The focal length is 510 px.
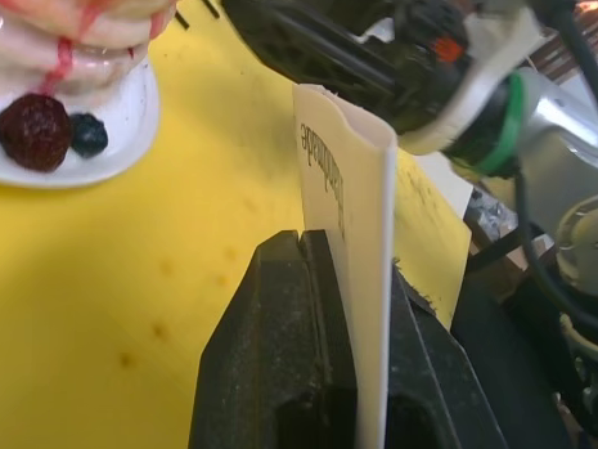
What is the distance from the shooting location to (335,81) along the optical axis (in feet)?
0.68

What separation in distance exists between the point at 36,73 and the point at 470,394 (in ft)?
0.41

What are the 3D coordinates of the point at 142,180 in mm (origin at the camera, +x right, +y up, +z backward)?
(-56, 15, -177)

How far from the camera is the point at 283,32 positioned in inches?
7.70

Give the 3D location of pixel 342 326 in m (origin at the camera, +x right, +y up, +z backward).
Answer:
(0.006, -0.013, -0.066)

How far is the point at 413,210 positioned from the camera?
374 mm

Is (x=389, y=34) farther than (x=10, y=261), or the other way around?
(x=389, y=34)

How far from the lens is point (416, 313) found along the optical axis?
0.237ft

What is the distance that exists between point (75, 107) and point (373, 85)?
0.11 meters

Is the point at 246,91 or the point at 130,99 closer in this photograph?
the point at 130,99

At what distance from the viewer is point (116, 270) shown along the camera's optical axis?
0.15 meters

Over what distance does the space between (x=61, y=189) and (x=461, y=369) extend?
127 millimetres

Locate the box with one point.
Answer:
(354, 236)

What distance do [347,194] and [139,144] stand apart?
120mm

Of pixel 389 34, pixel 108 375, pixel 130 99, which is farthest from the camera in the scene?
pixel 389 34

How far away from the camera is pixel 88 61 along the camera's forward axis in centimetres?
13.5

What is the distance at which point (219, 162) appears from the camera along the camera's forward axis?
0.21 m

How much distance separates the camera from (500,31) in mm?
197
